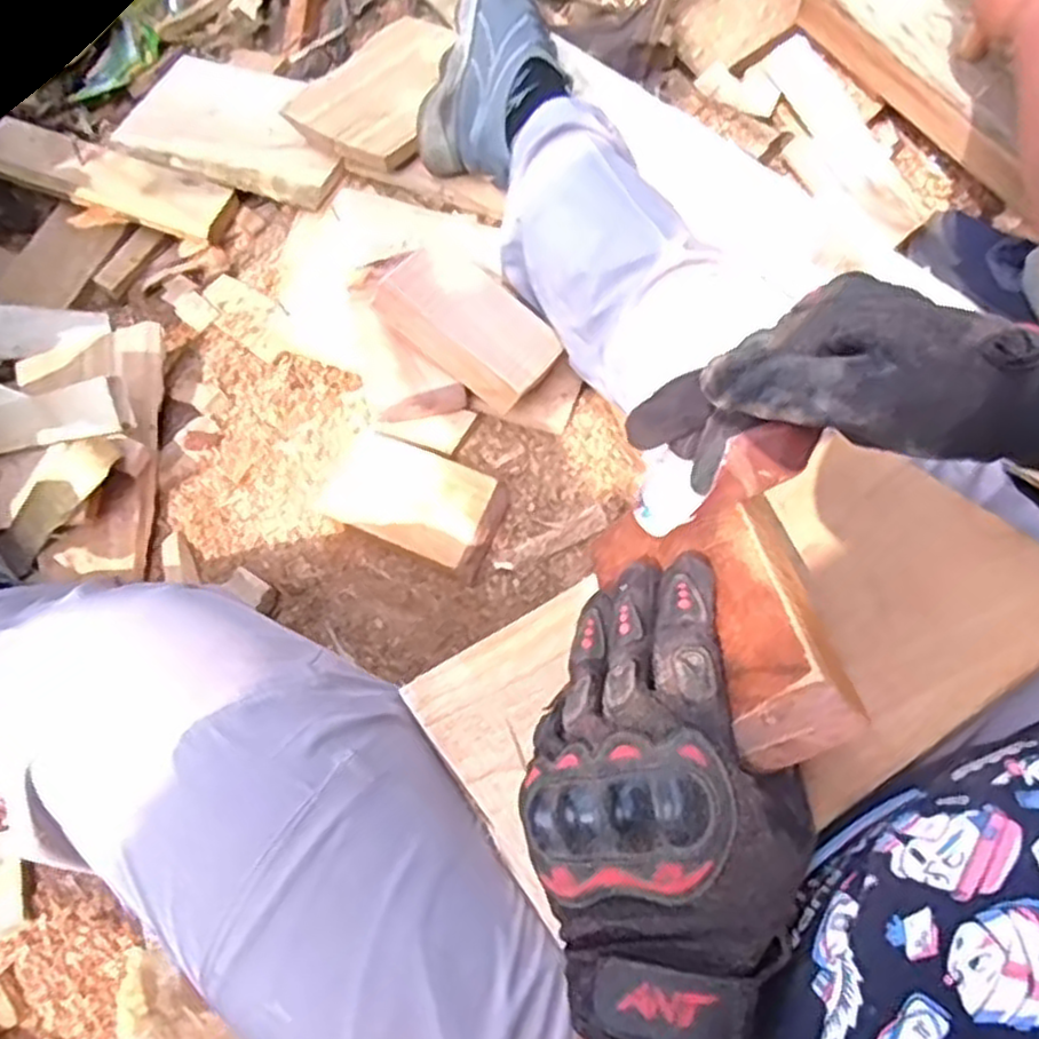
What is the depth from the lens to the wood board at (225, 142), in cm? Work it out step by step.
Edges: (137, 104), (343, 172)
Real span across the line of sight ≈ 27.8 cm
Apparent span = sqrt((343 - 137)^2 + (172 - 104)^2) = 217 px
Focal length ≈ 840 px
Depth = focal length * real span / apparent span = 840 * 27.8 / 217 = 107.6 cm
